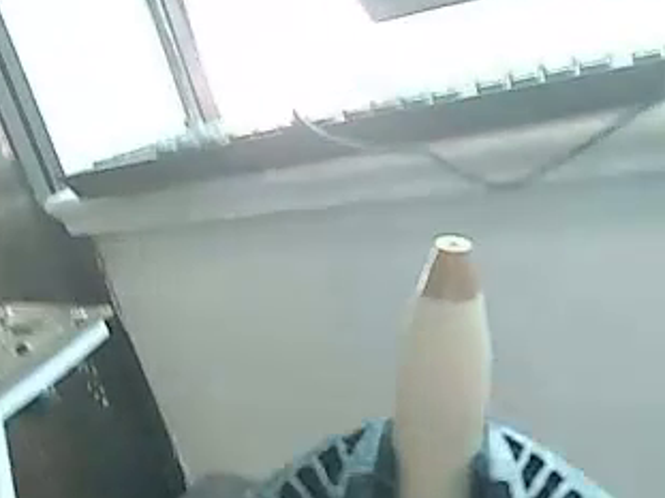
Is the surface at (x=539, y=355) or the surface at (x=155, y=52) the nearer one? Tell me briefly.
Closer: the surface at (x=539, y=355)
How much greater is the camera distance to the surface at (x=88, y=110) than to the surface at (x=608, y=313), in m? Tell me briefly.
About 0.221 m.
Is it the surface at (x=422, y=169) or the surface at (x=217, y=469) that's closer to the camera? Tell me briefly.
It's the surface at (x=422, y=169).
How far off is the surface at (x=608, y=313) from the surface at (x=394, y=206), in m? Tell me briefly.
0.149 m
